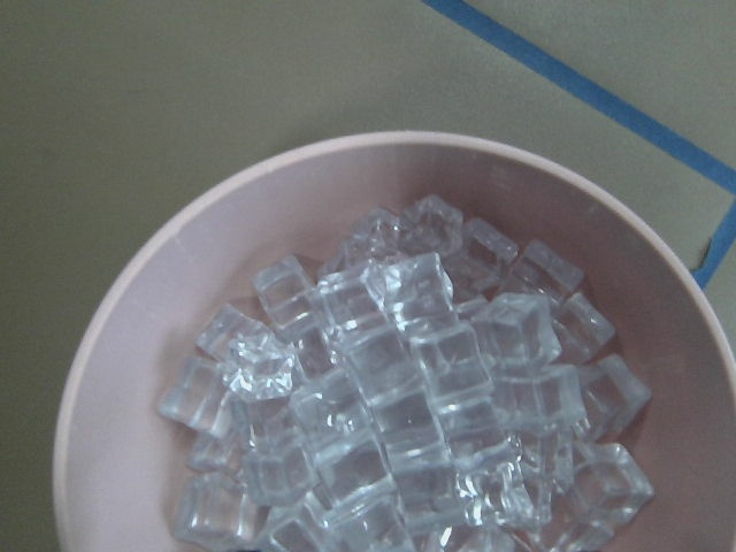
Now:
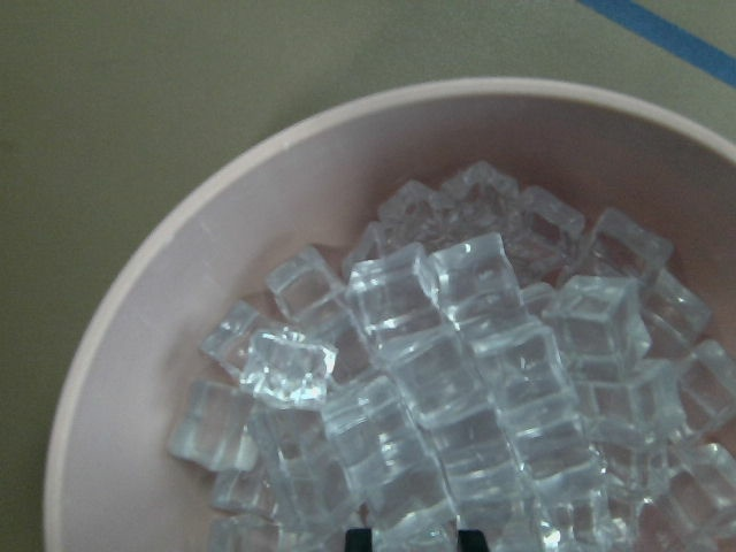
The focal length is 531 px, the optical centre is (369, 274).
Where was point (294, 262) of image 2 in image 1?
[277, 267]
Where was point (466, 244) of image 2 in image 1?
[414, 261]
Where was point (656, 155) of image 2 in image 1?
[556, 199]
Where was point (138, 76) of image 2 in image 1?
[164, 105]
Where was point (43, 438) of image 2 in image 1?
[51, 404]
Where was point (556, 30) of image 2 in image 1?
[514, 92]
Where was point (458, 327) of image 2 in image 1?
[403, 326]
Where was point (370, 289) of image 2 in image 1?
[332, 292]
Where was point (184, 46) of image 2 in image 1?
[204, 83]
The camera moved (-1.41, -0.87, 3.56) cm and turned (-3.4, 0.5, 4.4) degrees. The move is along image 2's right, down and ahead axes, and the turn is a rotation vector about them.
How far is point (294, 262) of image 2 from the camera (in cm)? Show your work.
In image 1: (277, 267)
Lens distortion: small
With the camera's turn undone = (277, 267) rotated by (3.4, -0.5, -4.4) degrees = (271, 243)
Parallax in x = 271 − 294 = -23 px
Pixels from centre = 271 − 369 = -98 px
Depth = (focal length × move right − pixels from centre × move ahead) ÷ parallax = (531 × (-1.41) − (-98) × 3.56) ÷ (-23) = (-748.71 − (-348.88)) ÷ (-23) = -399.83 ÷ (-23) = 17.4 cm
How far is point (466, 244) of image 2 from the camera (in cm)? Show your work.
In image 1: (414, 261)
Lens distortion: small
With the camera's turn undone = (414, 261) rotated by (3.4, -0.5, -4.4) degrees = (407, 226)
Parallax in x = 407 − 466 = -59 px
Pixels from centre = 407 − 369 = 38 px
Depth = (focal length × move right − pixels from centre × move ahead) ÷ parallax = (531 × (-1.41) − 38 × 3.56) ÷ (-59) = (-748.71 − 135.28) ÷ (-59) = -883.99 ÷ (-59) = 15.0 cm
